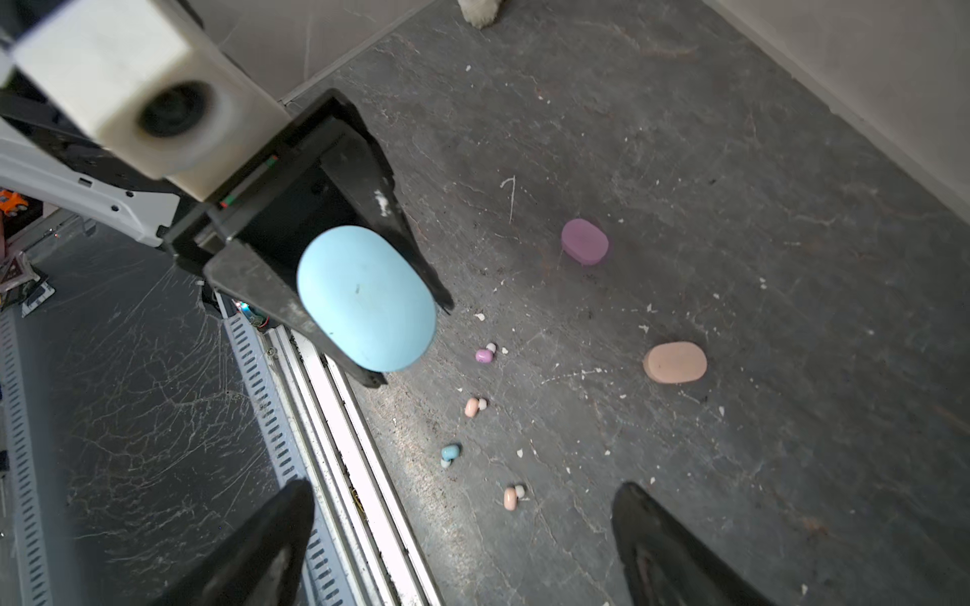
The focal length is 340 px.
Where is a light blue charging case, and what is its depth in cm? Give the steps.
Location: (365, 295)
Opposite edges: (312, 241), (420, 355)
Span in the image = √((420 − 312)² + (355 − 241)²) = 157 px
Physical span ≈ 5.9 cm
Depth = focal length × physical span / span in the image = 340 × 5.9 / 157 = 12.8 cm
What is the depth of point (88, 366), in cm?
51.4
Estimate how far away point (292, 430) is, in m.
0.441
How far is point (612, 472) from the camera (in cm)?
37.8
